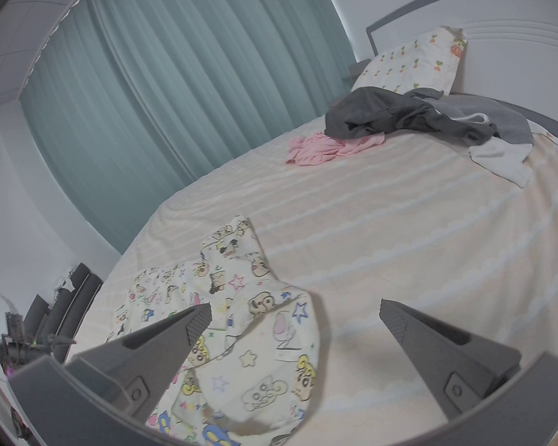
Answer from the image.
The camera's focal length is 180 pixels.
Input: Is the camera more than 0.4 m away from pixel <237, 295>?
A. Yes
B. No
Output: B. No
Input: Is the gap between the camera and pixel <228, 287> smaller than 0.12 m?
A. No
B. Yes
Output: A. No
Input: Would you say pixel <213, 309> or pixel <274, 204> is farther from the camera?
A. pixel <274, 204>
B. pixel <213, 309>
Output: A. pixel <274, 204>
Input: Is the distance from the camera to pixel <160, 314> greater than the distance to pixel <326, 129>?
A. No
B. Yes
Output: A. No
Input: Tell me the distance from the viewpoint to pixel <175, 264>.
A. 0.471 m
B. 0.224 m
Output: A. 0.471 m
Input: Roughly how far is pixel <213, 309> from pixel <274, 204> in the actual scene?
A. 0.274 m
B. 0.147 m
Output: A. 0.274 m
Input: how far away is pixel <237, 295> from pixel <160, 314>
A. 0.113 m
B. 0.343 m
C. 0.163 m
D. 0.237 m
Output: D. 0.237 m
